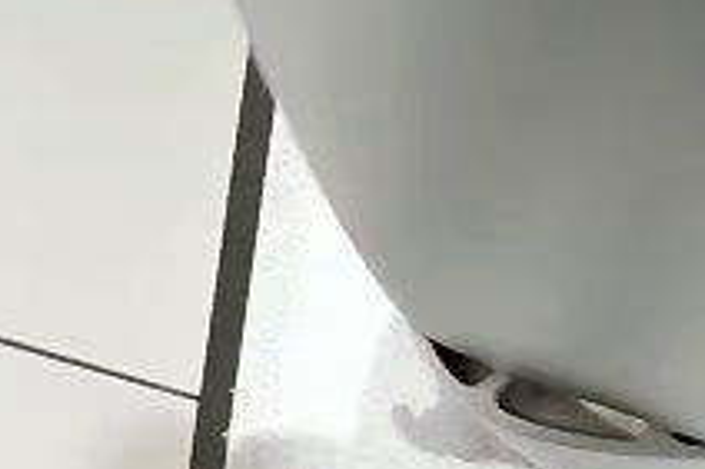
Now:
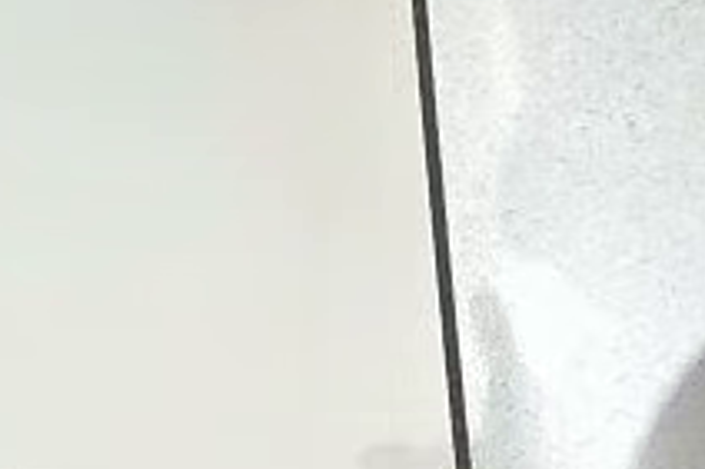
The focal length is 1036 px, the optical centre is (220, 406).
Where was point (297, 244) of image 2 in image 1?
[91, 120]
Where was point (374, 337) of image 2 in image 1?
[156, 221]
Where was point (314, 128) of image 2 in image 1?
[137, 20]
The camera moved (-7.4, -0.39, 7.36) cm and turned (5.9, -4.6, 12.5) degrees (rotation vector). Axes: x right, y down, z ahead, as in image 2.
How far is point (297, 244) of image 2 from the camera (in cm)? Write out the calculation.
Match in image 1: (91, 120)
Lens distortion: small
Without the rotation = (91, 120) rotated by (-5.9, 4.6, -12.5) degrees = (131, 258)
Shift in x = 131 - 297 = -166 px
Pixels from centre = 131 - 220 = -89 px
Depth = (focal length * move right - pixels from centre * move ahead) / shift = (1036 * (-7.4) - (-89) * 7.36) / (-166) = (-7666.4 - (-655.04)) / (-166) = -7011.36 / (-166) = 42.2 cm
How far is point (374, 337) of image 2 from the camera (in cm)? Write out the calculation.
Match in image 1: (156, 221)
Lens distortion: small
Without the rotation = (156, 221) rotated by (-5.9, 4.6, -12.5) degrees = (213, 338)
Shift in x = 213 - 374 = -161 px
Pixels from centre = 213 - 220 = -7 px
Depth = (focal length * move right - pixels from centre * move ahead) / shift = (1036 * (-7.4) - (-7) * 7.36) / (-161) = (-7666.4 - (-51.52)) / (-161) = -7614.88 / (-161) = 47.3 cm
